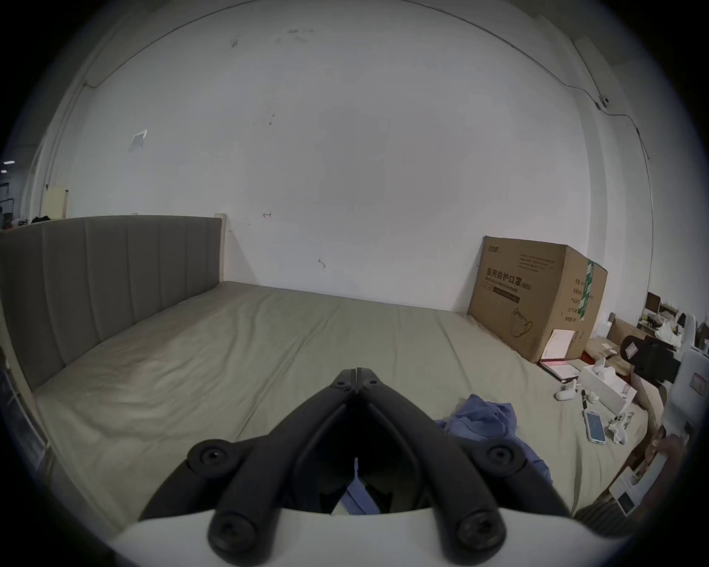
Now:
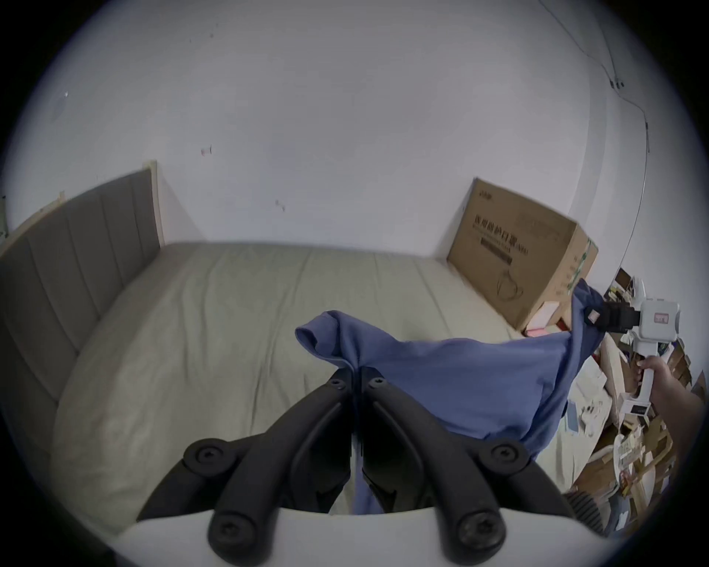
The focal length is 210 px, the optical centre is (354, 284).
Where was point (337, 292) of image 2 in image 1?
[361, 326]
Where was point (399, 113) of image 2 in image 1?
[412, 188]
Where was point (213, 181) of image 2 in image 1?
[271, 238]
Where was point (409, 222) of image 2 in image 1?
[428, 279]
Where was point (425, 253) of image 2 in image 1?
[445, 307]
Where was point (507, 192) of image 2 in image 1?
[509, 241]
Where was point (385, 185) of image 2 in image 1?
[405, 248]
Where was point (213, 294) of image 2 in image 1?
[262, 314]
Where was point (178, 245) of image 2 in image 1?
[234, 283]
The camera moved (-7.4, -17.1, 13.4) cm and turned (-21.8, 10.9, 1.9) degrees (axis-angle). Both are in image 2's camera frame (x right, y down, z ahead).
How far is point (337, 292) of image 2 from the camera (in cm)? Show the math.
In image 1: (361, 326)
Lens distortion: small
Without the rotation = (361, 326) rotated by (21.8, -10.9, -1.9) degrees = (320, 245)
Disparity in y = 245 − 292 = -47 px
Pixels from centre = 245 − 284 = -39 px
Depth = (focal length × move down − pixels from centre × move ahead) ÷ disparity = (210 × (-17.1) − (-39) × 13.4) ÷ (-47) = (-3591 − (-522.6)) ÷ (-47) = -3068.4 ÷ (-47) = 65.3 cm
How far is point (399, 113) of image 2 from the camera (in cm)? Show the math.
In image 1: (412, 188)
Lens distortion: too large to triangulate
Estimated depth ≈ 67.0 cm
